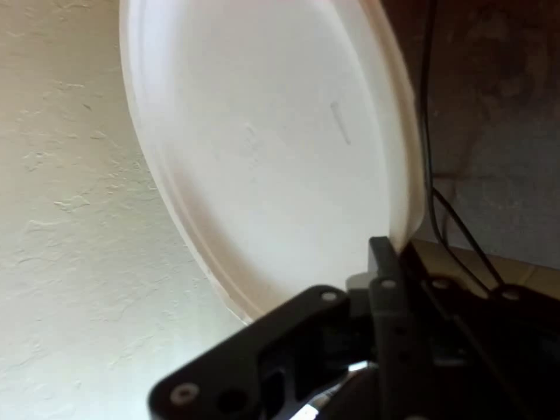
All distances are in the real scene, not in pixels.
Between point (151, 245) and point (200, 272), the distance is 0.07 m.
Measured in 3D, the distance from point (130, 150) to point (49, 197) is 0.07 m.
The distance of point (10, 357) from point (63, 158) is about 0.16 m.
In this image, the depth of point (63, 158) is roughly 0.34 m.
